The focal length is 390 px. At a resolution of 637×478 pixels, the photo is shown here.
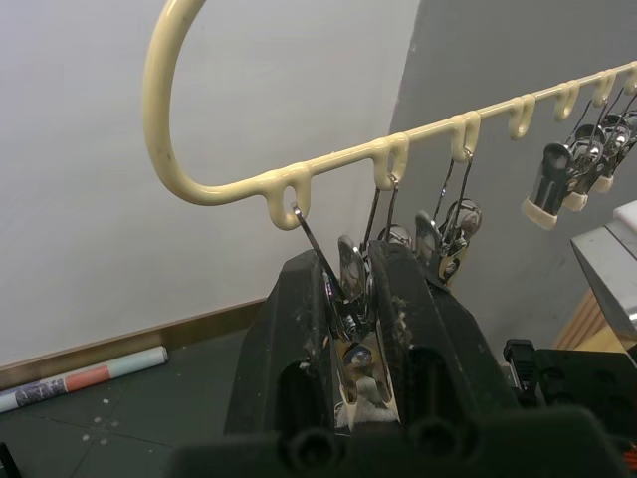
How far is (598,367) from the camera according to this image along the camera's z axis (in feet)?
0.510

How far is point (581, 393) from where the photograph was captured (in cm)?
15.2

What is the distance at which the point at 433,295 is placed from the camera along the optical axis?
0.077 meters

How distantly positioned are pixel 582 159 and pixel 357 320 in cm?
16.0

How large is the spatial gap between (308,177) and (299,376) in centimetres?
5.5

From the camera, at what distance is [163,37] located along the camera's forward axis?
0.078 metres

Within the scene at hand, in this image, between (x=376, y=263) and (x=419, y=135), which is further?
(x=419, y=135)

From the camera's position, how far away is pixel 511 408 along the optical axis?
0.061 meters

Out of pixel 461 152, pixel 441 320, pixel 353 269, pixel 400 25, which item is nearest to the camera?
pixel 441 320

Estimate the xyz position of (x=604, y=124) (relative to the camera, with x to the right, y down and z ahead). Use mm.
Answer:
(139, -55, 204)

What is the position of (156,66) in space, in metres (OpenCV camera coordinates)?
(-0.034, -0.033, 0.078)

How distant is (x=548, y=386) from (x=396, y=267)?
0.115 metres

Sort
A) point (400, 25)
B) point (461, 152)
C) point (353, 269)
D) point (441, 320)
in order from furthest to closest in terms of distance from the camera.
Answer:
point (400, 25) > point (461, 152) > point (353, 269) > point (441, 320)

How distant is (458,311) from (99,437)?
104.1 cm

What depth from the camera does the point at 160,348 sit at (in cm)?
103.3

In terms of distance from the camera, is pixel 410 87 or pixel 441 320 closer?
pixel 441 320

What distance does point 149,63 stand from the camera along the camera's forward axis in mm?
79

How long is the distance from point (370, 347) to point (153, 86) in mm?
78

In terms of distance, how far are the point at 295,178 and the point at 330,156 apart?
1.4 cm

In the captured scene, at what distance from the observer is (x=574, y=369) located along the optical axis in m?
0.158

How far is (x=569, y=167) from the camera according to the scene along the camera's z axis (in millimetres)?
190

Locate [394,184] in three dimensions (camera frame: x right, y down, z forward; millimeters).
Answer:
(20, -15, 124)

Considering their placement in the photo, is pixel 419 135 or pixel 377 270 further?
pixel 419 135
